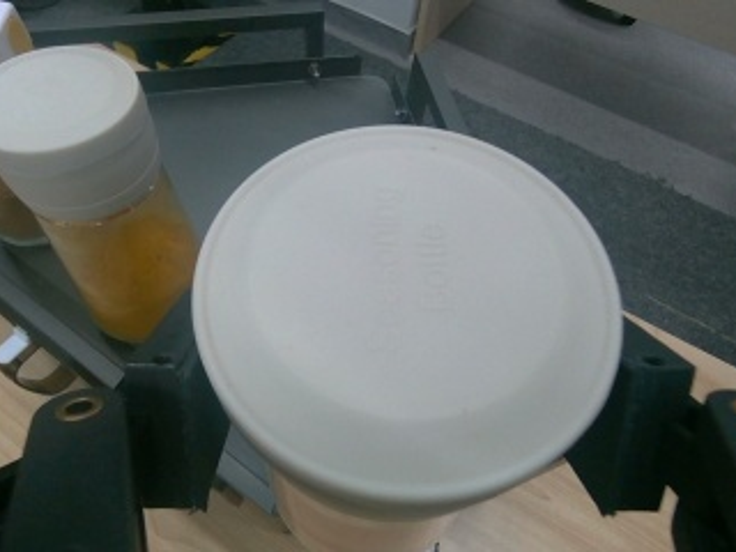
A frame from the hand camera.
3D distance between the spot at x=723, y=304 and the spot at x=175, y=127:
124.9 centimeters
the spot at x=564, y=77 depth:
157.2 centimeters
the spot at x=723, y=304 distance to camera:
115.8 centimeters
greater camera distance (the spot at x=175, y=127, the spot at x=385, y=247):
the spot at x=175, y=127
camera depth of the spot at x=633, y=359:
7.2 centimeters
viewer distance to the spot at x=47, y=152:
13.9 centimeters
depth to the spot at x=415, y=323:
6.6 centimeters
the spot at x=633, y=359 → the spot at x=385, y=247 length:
3.8 centimeters
